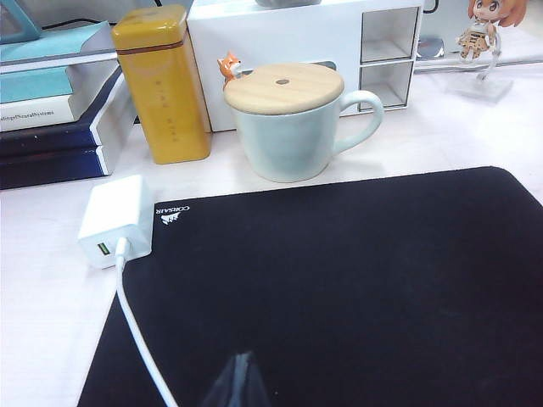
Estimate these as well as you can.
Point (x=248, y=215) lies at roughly 12.8 in from the camera.
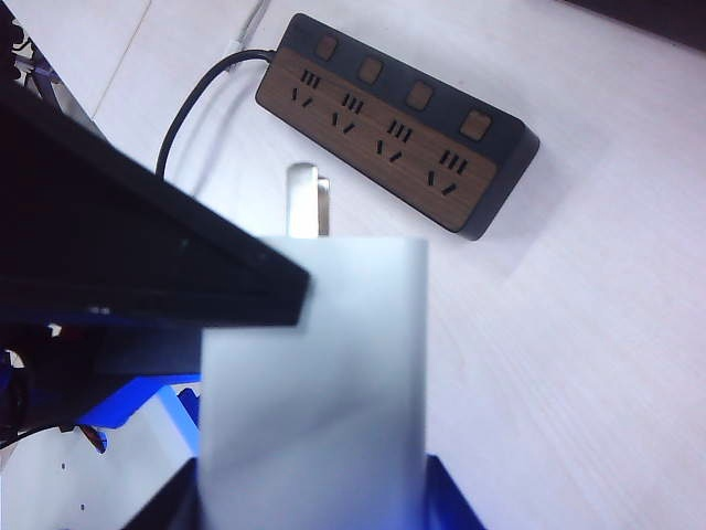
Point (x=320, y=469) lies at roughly 3.7 in from the camera.
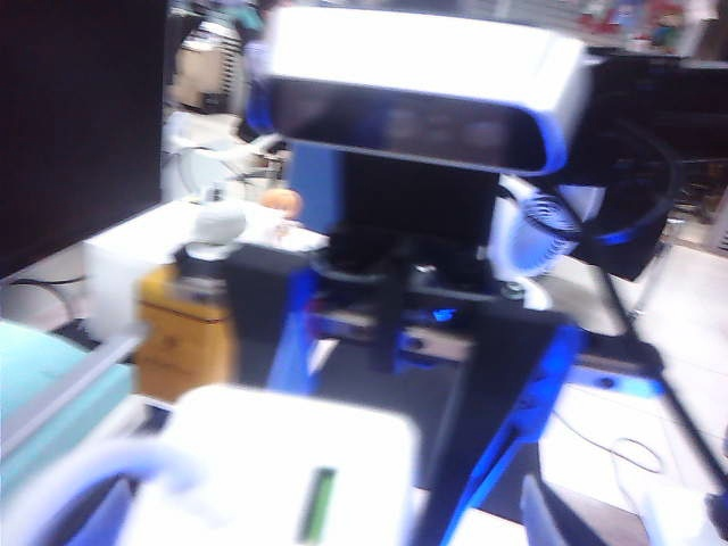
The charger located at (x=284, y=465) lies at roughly 3.4 in from the camera.
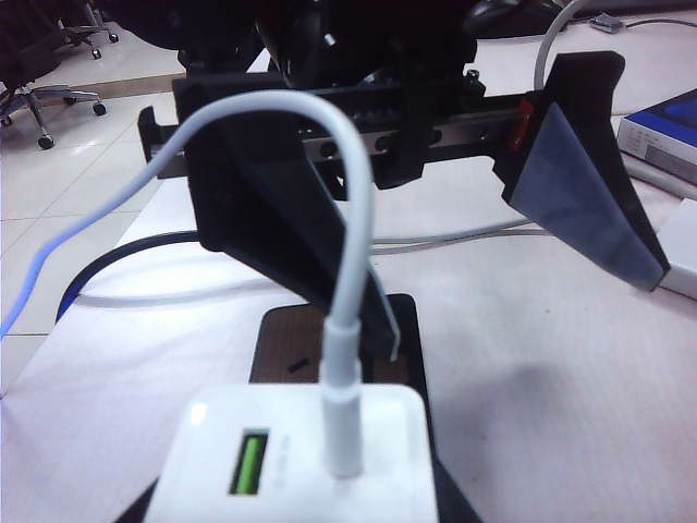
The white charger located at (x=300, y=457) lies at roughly 3.3 in from the camera.
